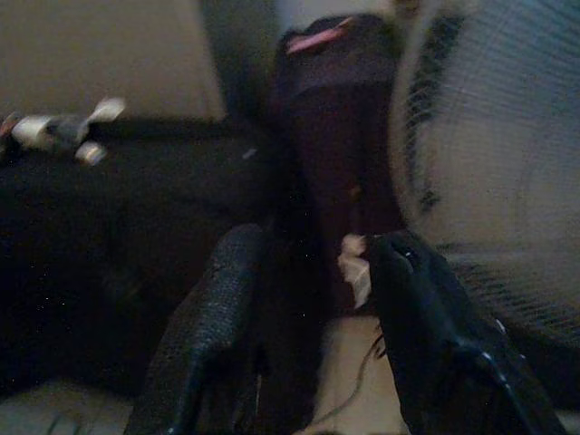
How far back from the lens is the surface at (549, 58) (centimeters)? 23.2 centimeters
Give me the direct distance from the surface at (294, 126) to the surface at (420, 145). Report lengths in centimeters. 30.2 centimeters
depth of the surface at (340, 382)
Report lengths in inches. 32.9 inches
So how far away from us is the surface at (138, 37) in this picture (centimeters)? 52.4 centimeters
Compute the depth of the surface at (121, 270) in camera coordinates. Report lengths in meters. 0.479 meters
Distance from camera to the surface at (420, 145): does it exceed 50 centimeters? no
